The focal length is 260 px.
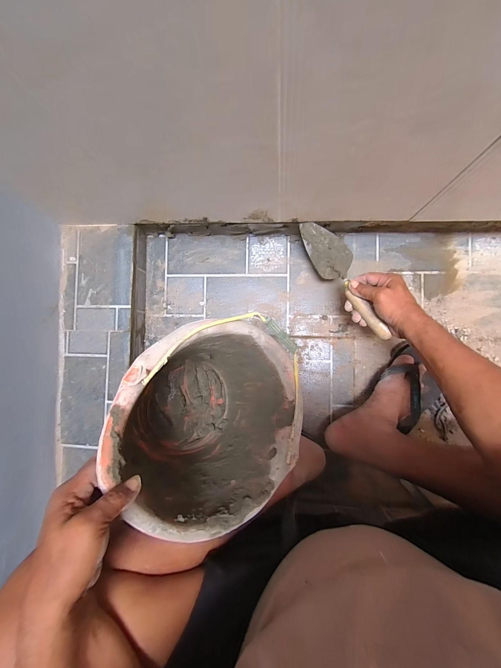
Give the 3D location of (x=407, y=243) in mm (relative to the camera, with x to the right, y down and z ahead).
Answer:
(359, -207, 587)

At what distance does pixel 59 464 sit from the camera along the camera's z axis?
569 mm

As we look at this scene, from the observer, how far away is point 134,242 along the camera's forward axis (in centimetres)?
58.2

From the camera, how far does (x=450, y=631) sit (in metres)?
0.175

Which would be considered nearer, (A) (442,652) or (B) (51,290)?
(A) (442,652)

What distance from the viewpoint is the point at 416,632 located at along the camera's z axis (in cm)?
18.4

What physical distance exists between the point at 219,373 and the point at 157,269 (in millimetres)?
307

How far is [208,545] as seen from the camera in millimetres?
351

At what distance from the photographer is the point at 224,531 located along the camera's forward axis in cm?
34.8

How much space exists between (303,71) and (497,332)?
0.638 metres

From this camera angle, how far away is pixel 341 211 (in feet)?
1.625

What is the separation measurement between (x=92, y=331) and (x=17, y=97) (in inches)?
17.18

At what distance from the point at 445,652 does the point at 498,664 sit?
0.028 meters

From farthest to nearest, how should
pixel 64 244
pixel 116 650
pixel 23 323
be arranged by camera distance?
pixel 64 244
pixel 23 323
pixel 116 650

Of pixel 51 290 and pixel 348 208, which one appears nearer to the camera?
pixel 348 208

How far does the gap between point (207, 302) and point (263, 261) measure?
168mm

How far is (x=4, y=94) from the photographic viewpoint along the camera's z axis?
44.1 cm

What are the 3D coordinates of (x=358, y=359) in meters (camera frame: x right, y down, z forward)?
(0.250, 0.059, 0.592)

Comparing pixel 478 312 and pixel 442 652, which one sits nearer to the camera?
pixel 442 652

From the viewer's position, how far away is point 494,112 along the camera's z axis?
27.5 centimetres

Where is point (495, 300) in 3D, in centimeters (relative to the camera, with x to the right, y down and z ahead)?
(54.0, -7.4, 56.4)

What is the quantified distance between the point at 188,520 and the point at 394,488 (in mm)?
482

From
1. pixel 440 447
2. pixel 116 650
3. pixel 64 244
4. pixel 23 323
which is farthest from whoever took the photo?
pixel 64 244
